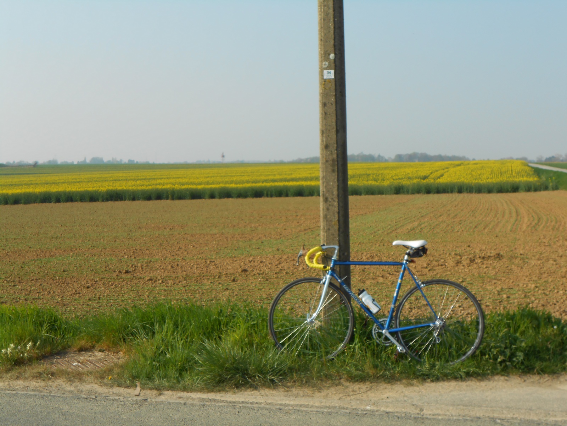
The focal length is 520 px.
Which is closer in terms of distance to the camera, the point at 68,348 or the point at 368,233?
the point at 68,348

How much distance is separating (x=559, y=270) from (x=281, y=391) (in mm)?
8844

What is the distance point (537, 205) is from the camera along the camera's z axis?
27.4 meters

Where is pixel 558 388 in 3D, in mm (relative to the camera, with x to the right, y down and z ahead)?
(2158, 1372, 4055)

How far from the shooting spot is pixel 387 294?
885 cm

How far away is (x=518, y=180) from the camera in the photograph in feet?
136

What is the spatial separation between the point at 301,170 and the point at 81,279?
204 ft

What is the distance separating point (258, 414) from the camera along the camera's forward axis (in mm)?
3707

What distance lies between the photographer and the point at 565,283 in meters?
9.45

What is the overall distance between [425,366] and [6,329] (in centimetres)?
423

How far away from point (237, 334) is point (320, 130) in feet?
7.02

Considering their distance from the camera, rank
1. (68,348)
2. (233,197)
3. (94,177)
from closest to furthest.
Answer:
(68,348)
(233,197)
(94,177)

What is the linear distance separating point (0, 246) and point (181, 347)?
592 inches

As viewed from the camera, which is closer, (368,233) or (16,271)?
(16,271)

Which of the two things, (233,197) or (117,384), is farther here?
(233,197)

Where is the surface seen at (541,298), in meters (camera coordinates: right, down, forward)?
(4.12, 1.36, 8.26)

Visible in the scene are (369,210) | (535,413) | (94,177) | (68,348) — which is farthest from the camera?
(94,177)

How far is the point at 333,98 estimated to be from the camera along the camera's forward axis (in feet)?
16.7

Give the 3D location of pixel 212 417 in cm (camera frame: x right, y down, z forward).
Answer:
(-51, 145, 368)

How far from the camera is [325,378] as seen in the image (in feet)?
14.2

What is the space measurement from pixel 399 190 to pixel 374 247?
2534 cm

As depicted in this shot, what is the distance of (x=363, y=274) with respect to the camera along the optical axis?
1077 centimetres

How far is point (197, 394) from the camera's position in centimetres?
413
